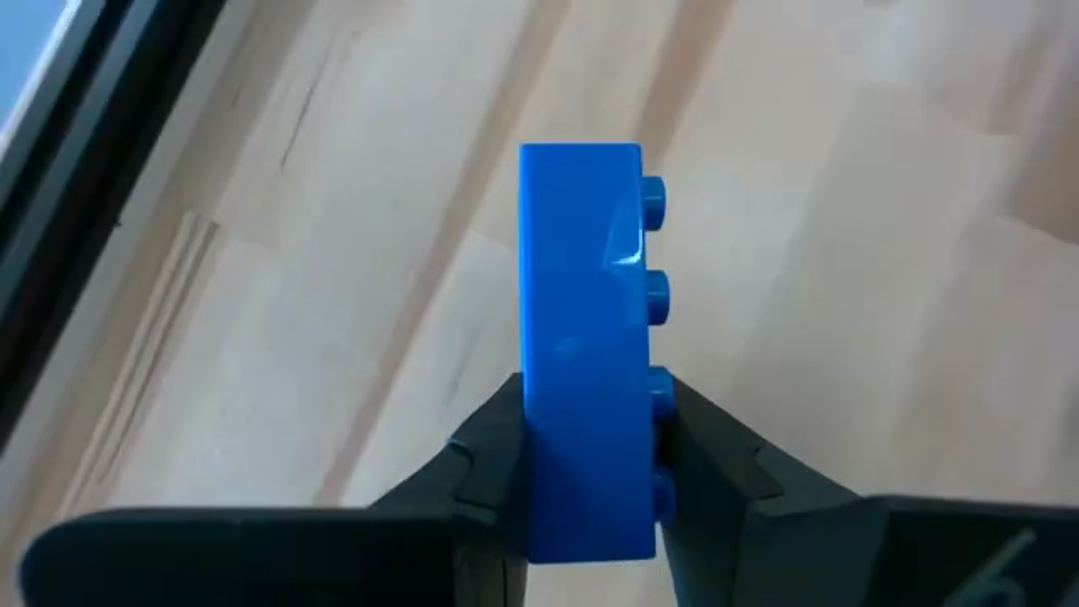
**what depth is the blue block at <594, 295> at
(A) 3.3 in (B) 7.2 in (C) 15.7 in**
A

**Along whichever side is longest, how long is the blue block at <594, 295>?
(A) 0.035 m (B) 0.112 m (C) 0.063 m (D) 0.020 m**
C

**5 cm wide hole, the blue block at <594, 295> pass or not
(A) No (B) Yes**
B

